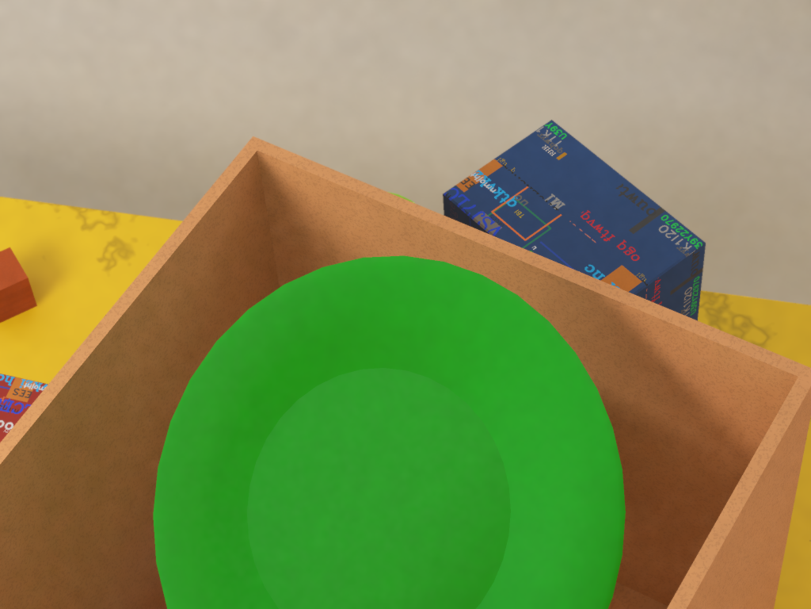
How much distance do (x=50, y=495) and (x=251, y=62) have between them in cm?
51.4

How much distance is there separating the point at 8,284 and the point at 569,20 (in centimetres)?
36.1

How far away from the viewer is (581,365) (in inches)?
30.99

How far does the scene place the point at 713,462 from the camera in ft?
2.779

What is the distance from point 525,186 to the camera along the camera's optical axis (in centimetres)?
89.7

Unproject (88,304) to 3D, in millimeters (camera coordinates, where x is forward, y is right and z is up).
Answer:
(1091, -172, 0)

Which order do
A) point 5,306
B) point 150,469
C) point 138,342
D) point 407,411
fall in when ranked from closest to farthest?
point 407,411 → point 138,342 → point 150,469 → point 5,306

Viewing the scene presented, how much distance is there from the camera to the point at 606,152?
126.6 centimetres

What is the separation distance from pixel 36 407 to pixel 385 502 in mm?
141

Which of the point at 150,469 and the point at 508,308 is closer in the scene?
the point at 508,308

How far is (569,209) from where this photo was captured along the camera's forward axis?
88.8cm

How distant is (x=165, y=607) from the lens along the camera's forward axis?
957 millimetres

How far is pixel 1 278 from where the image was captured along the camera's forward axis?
1.073 meters

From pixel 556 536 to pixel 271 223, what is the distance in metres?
0.203

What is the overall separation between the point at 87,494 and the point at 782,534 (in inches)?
11.53

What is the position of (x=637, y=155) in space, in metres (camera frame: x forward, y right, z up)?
(1.261, 0.145, 0.093)

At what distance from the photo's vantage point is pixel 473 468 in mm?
784

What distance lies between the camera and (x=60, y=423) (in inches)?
31.34

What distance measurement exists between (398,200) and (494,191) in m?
0.074

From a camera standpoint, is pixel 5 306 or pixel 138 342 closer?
pixel 138 342

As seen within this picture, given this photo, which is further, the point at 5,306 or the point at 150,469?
the point at 5,306

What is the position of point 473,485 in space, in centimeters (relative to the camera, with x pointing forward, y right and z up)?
(78.4, 2.6, -7.0)

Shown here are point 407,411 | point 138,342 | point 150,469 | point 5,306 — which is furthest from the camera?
point 5,306
